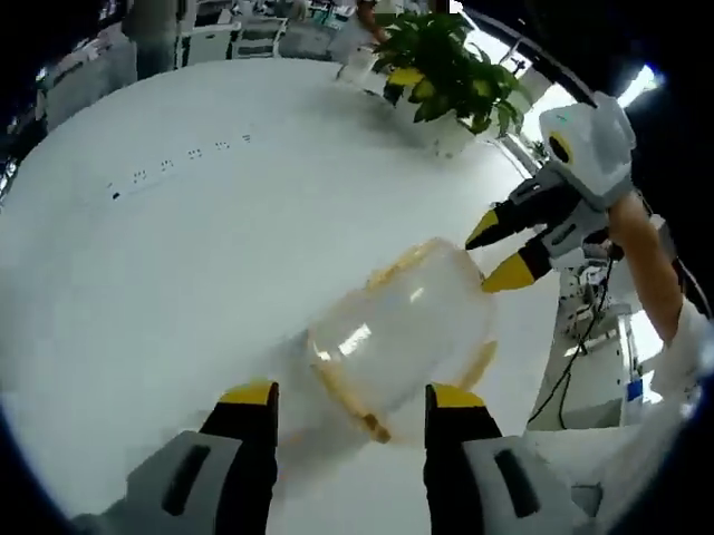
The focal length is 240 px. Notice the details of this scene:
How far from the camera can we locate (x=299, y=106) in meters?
0.382

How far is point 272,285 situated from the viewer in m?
0.208

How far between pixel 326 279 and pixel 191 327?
0.448 ft

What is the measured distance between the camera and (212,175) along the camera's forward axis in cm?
23.5

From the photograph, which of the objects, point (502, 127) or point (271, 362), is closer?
point (271, 362)

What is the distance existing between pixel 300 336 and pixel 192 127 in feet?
1.212

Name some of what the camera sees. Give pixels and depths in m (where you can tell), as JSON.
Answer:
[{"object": "potted green plant", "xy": [452, 78]}, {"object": "white table", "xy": [167, 279], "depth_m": 0.169}, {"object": "clear plastic container", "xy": [402, 329]}]

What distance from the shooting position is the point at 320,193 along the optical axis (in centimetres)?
28.3

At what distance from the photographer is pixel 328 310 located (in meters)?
0.218

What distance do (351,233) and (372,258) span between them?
3.7cm

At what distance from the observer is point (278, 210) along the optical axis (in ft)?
0.813

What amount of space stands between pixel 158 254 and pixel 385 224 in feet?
0.882

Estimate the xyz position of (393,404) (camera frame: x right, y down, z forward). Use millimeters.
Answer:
(38, 119, 196)

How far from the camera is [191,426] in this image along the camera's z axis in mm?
126

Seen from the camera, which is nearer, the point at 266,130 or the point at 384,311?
the point at 384,311

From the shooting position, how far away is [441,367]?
0.232 meters

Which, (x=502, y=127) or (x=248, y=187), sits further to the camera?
(x=502, y=127)

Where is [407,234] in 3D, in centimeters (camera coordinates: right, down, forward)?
(7.4, -5.7, 30.7)
